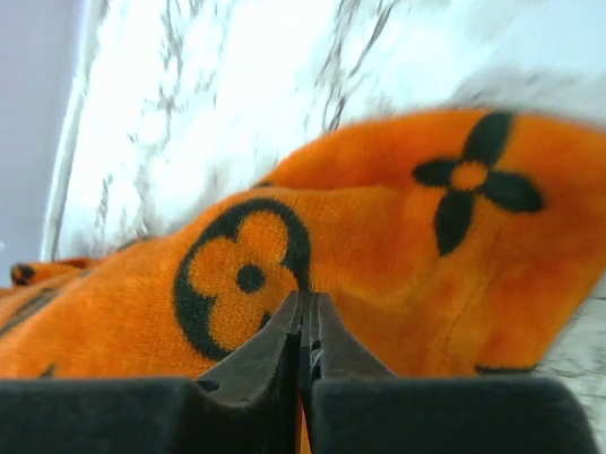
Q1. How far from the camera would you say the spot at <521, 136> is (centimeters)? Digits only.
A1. 14.7

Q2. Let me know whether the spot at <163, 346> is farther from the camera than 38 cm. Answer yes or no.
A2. no

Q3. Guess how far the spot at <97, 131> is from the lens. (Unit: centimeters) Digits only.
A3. 43.8

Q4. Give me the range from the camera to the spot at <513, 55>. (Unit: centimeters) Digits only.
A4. 15.1

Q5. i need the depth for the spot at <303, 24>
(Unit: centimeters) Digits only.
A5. 21.9

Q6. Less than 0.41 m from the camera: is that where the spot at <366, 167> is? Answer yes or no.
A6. yes

